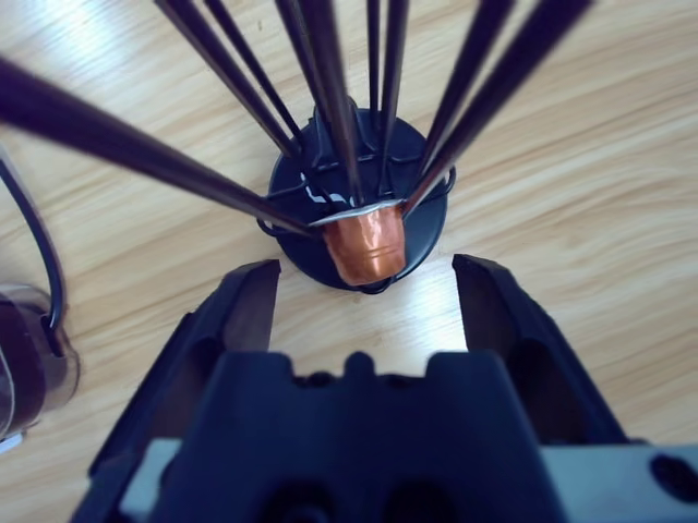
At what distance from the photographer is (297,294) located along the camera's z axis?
0.212 m

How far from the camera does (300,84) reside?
0.202 m

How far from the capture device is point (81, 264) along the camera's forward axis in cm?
21.7

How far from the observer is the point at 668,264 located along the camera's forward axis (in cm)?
20.0

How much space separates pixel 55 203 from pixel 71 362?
0.109 meters

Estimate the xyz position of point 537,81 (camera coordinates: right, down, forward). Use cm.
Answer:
(11.0, -12.0, 19.7)

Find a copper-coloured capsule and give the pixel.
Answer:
[366,245]

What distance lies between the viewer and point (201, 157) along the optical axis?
8.18 inches

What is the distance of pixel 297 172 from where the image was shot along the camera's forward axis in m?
0.197

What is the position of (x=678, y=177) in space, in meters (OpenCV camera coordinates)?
(0.200, -0.063, 0.196)

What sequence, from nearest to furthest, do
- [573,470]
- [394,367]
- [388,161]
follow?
[573,470] < [388,161] < [394,367]

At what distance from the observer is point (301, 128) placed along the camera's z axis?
0.203m

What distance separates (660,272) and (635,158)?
7.3 centimetres

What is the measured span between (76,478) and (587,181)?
402 mm

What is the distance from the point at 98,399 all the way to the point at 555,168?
33.9 cm

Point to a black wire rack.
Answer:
[354, 196]

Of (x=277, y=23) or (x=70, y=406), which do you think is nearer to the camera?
(x=277, y=23)

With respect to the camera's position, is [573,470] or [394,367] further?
[394,367]

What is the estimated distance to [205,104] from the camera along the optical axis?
0.206 m
